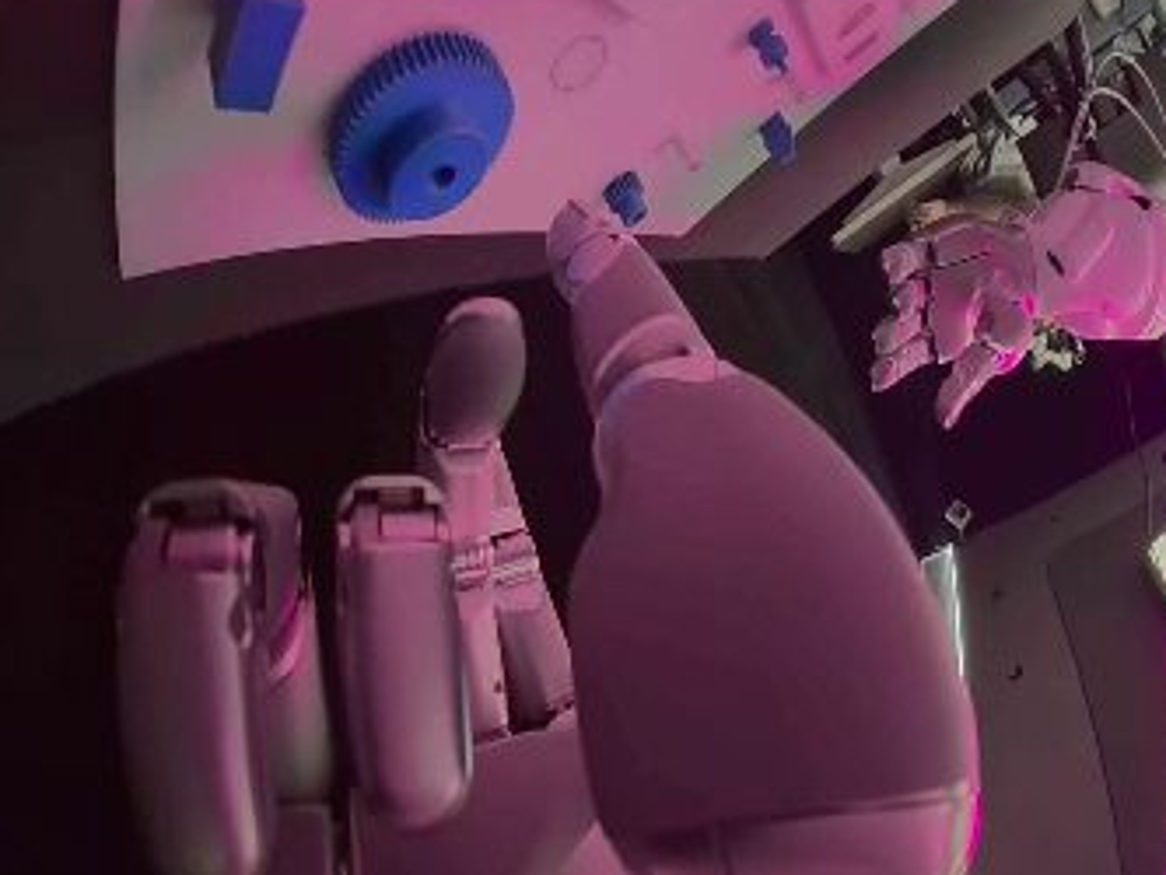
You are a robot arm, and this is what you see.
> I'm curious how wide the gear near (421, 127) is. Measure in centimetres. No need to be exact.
Approx. 6cm.
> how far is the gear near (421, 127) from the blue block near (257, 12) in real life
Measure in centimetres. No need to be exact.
Approx. 6cm.
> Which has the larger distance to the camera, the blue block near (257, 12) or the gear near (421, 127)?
The gear.
